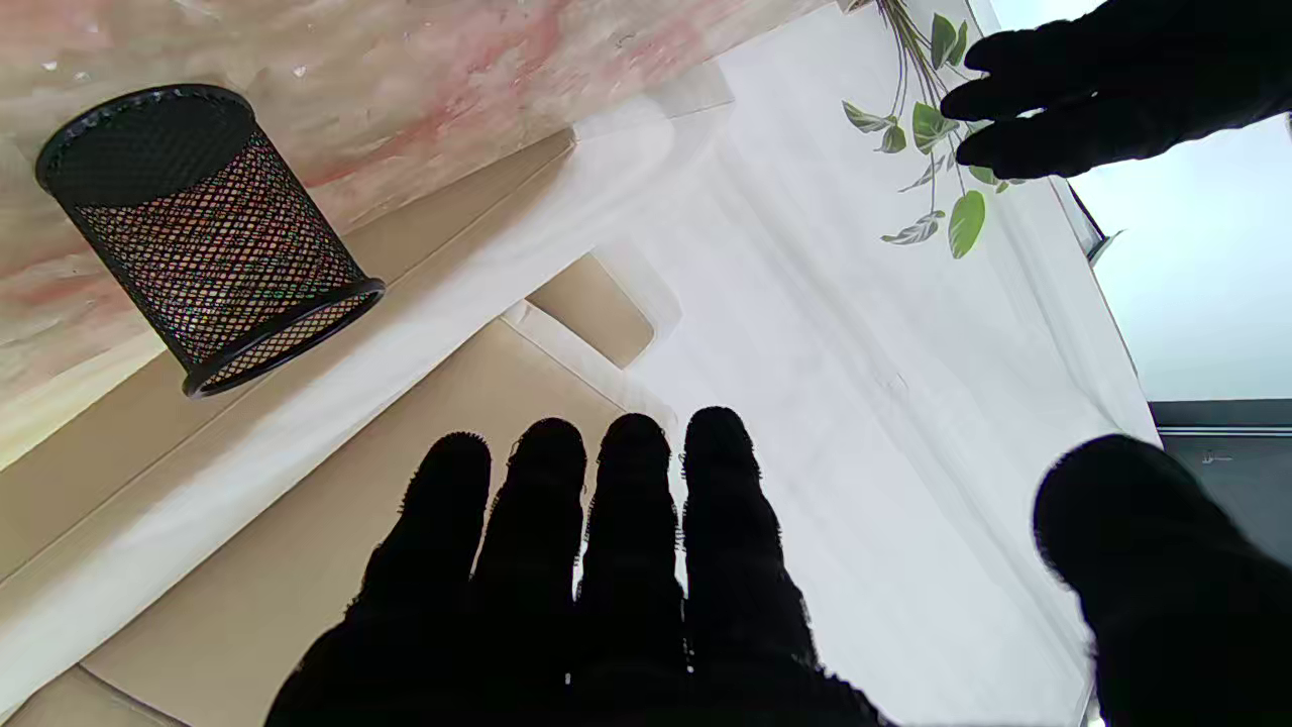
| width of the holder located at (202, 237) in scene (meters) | 0.080 |
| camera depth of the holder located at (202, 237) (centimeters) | 21.2 |
